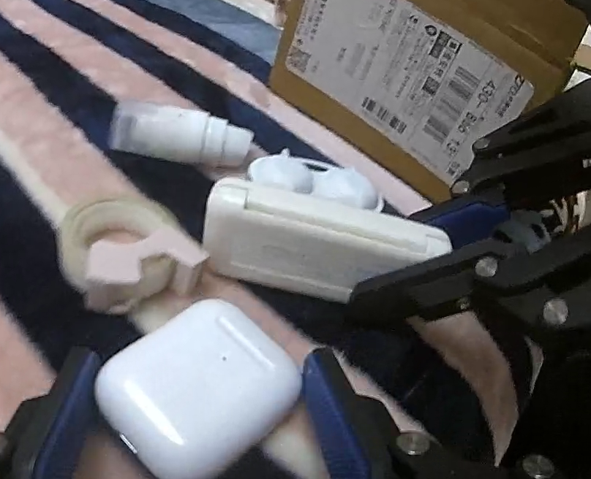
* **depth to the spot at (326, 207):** 15 cm
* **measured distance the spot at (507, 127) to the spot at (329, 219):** 9 cm
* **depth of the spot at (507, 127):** 17 cm
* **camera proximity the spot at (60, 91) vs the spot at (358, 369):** the spot at (358, 369)
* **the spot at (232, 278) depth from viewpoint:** 16 cm
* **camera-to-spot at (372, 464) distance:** 8 cm
